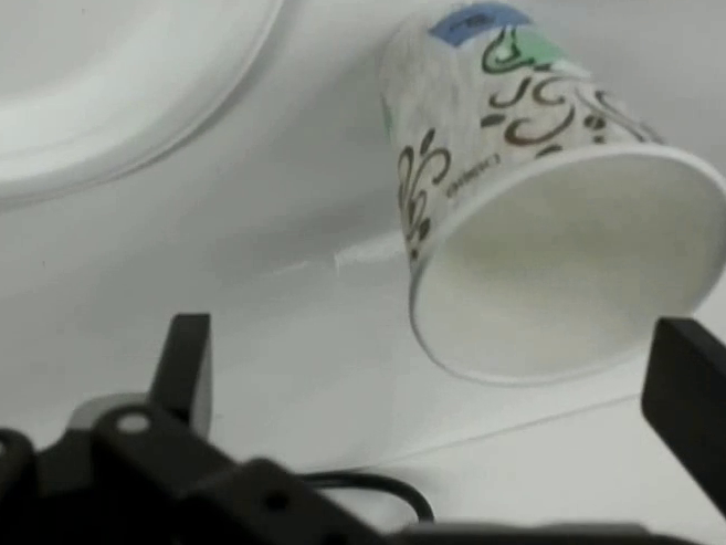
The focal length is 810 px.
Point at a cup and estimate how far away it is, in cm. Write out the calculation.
Pixel: (565, 217)
Edge pixels: (542, 34), (586, 371)
Span in pixels = √((586 - 542)² + (371 - 34)²) = 340 px
Real span ≈ 10.0 cm
Depth = focal length · real span / span in pixels = 810 · 10.0 / 340 = 23.8 cm
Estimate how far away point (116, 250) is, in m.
0.346
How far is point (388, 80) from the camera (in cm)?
28.1
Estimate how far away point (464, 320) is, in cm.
23.5
